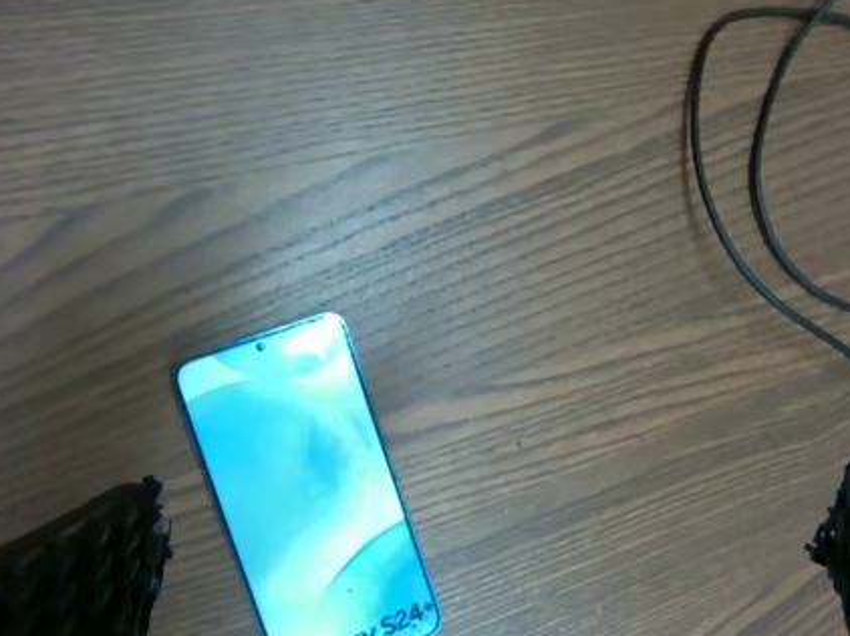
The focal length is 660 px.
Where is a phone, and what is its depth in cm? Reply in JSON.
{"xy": [285, 429], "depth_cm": 28.4}
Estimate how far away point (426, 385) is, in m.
0.313
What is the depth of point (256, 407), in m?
0.280
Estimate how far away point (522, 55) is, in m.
0.335
